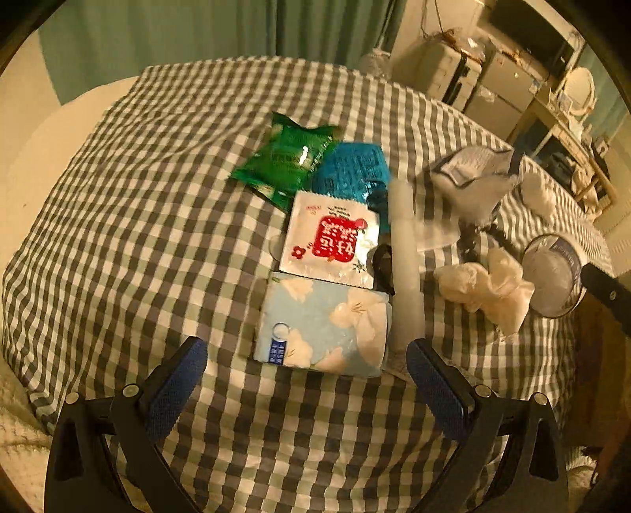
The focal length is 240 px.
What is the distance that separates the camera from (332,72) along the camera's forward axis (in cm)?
24.1

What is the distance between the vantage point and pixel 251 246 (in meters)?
0.159

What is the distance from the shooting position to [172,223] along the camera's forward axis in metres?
0.161

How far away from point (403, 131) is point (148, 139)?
0.279 meters

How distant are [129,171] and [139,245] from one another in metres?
0.092

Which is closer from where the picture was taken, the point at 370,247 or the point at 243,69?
the point at 370,247

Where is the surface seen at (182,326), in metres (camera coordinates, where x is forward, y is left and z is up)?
(0.136, 0.081, -0.038)

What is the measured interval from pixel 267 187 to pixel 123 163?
6.67 inches

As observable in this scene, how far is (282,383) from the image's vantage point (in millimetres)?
133

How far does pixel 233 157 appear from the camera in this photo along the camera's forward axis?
182 mm

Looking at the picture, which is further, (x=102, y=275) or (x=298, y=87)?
(x=298, y=87)

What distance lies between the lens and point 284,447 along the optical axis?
11.8 centimetres

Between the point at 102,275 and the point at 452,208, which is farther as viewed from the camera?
the point at 452,208

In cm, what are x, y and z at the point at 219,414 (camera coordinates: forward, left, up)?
(12.1, 5.5, -9.1)

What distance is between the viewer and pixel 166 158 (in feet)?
0.597

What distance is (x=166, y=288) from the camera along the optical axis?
5.68 inches

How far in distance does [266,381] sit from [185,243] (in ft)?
0.357

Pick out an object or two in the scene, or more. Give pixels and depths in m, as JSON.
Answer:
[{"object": "red label", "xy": [333, 237], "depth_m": 0.159}, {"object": "checked cloth", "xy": [138, 197], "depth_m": 0.167}, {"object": "blue packet", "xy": [351, 170], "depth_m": 0.180}, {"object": "long white tube", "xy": [404, 268], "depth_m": 0.150}, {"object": "light blue floral tissue pack", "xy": [323, 324], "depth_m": 0.138}, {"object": "green packet", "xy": [288, 158], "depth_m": 0.176}]
